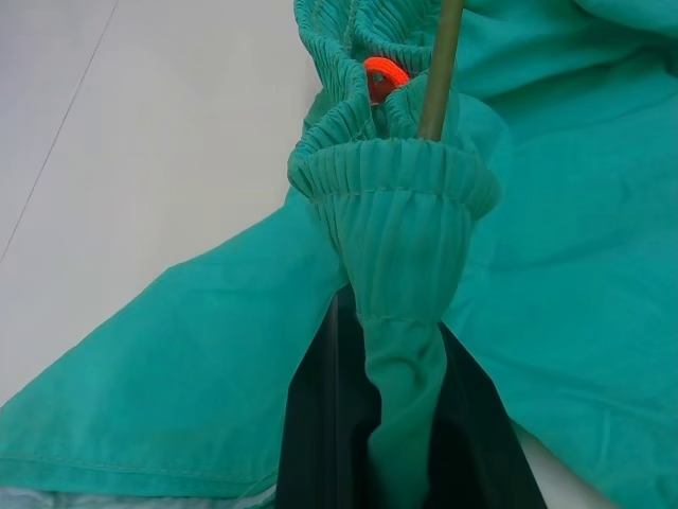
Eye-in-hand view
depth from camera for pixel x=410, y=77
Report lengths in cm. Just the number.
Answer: 10.9
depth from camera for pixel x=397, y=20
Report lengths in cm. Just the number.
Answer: 12.5
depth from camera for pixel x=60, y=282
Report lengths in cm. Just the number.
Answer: 21.9
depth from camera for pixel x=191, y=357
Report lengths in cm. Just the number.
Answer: 13.3
